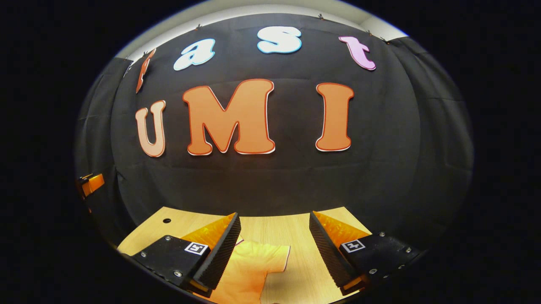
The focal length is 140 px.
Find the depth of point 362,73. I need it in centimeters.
39.5 cm
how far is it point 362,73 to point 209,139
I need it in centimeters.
73.5 cm
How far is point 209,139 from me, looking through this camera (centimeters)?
45.6 cm
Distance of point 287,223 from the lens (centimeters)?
56.6 cm
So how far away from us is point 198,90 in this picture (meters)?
0.412 m
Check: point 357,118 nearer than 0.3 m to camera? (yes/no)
no
